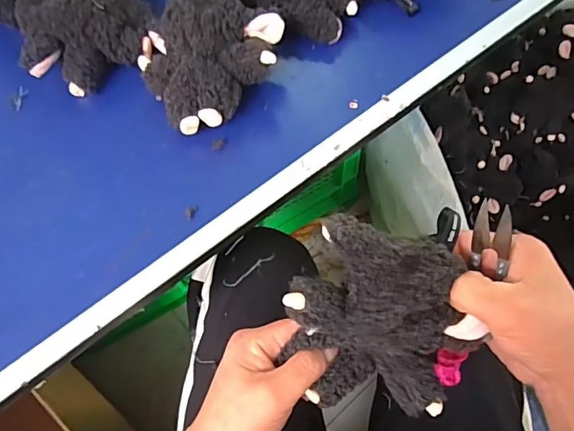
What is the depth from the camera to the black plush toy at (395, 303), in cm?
31.0
